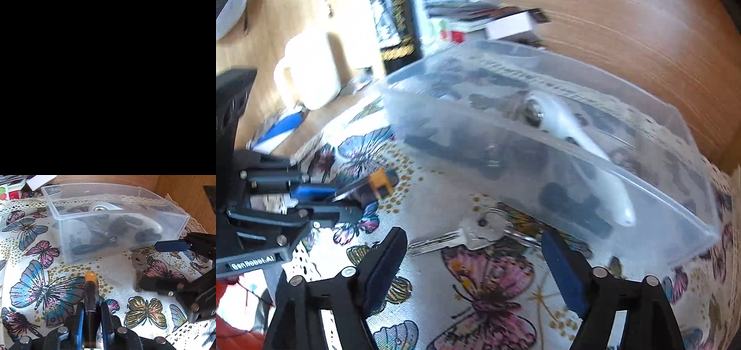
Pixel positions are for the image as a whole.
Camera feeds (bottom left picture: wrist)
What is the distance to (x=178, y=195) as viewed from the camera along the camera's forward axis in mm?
383

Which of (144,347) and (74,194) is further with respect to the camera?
(74,194)

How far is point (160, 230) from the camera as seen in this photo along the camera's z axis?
0.202 meters

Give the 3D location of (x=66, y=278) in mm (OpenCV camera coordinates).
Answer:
(-48, 18, 141)

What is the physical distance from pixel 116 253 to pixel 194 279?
0.151 metres

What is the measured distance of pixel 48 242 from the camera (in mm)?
176

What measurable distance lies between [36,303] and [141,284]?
117mm

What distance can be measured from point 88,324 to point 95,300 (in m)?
0.025

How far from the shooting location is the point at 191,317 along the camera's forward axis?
0.080m

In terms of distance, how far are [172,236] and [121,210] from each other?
17.1 centimetres

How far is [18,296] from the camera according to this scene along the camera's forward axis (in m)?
0.108

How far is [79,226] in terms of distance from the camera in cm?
11.8

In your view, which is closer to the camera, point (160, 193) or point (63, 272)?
point (63, 272)

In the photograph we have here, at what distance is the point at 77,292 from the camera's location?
132 mm

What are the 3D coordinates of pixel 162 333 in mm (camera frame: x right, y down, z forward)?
(63, 76, 114)

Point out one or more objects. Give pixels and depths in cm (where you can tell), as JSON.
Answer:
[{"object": "clear bin", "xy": [133, 200]}, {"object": "dark amber-tipped tube", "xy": [90, 297], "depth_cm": 11.4}]

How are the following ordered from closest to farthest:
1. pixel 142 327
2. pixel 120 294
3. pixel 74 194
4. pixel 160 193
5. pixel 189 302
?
pixel 189 302 → pixel 142 327 → pixel 120 294 → pixel 74 194 → pixel 160 193

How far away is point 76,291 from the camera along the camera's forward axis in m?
0.133
